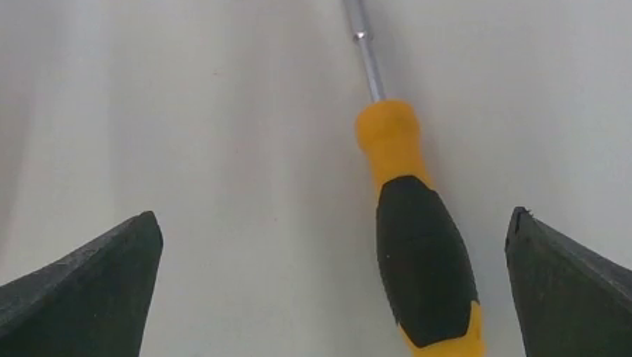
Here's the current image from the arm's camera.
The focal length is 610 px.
- Can the camera see the screwdriver right now?
- Yes.
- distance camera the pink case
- Not in this picture.
